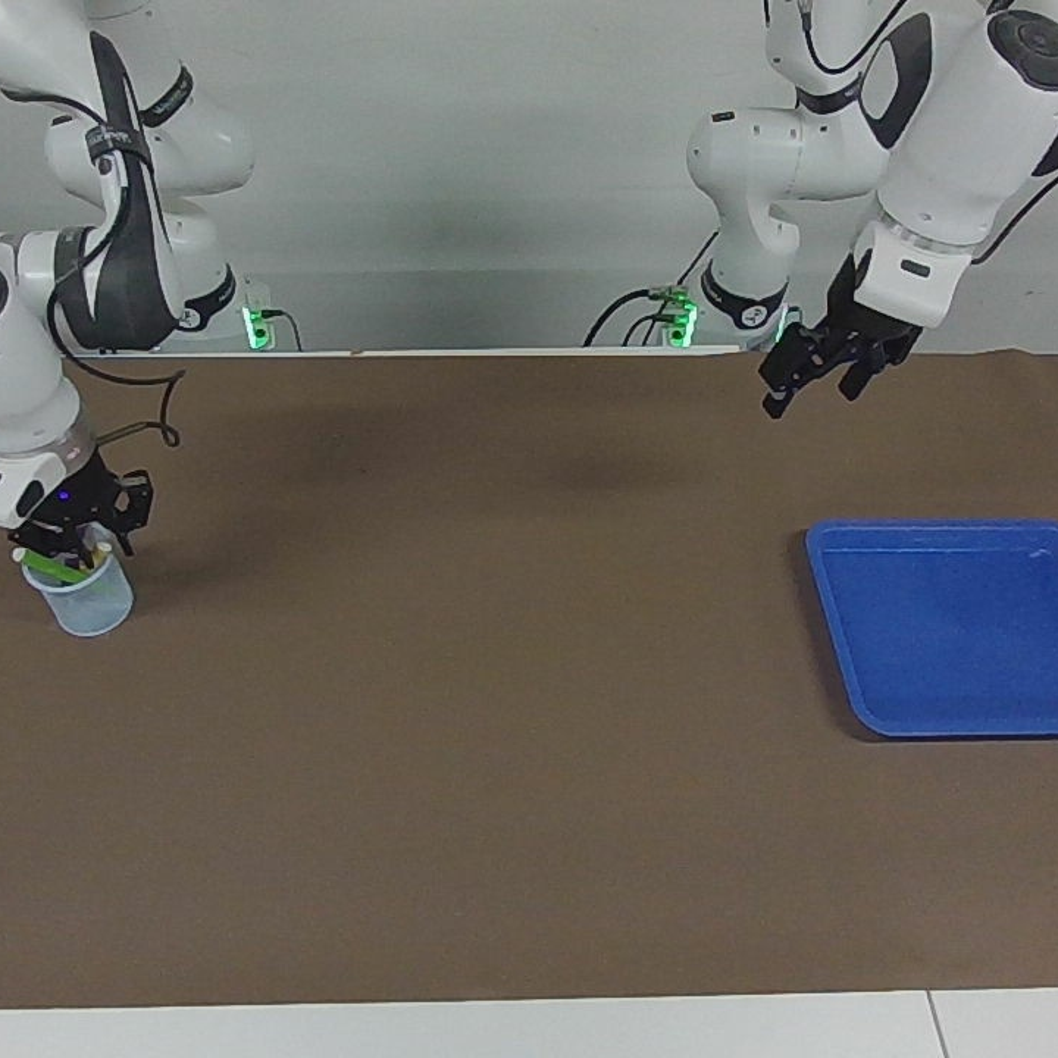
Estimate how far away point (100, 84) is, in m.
0.726
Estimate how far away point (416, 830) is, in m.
0.872
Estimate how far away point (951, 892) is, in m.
0.842
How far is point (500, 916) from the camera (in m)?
0.829
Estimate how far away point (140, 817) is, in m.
0.875
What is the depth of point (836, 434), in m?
1.169
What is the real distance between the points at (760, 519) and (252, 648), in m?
0.616
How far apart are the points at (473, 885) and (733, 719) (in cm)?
31.9
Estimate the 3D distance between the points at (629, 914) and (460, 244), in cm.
139.8
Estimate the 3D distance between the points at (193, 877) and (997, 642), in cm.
87.8
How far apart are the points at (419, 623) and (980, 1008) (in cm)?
63.1
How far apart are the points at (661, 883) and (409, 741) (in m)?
0.280
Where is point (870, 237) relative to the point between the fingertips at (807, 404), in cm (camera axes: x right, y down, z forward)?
-1.6, -10.2, -17.4
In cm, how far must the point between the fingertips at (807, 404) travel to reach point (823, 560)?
25.7
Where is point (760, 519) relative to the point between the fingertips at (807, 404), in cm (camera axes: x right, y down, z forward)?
3.1, 10.6, 24.1
